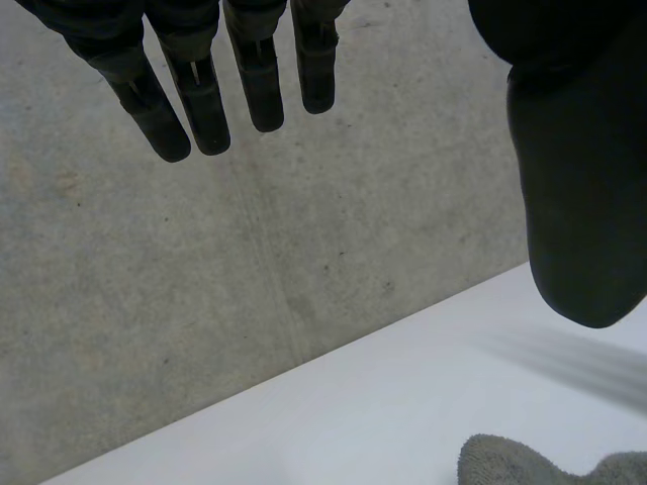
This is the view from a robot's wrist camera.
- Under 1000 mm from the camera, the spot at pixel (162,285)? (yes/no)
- yes
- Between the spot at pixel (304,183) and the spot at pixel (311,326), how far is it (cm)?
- 26.2 cm
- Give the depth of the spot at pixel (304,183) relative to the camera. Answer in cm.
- 71.3 cm
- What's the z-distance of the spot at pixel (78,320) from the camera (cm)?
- 59.3 cm
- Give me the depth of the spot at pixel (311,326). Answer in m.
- 0.730 m
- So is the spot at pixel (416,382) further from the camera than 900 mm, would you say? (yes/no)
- no
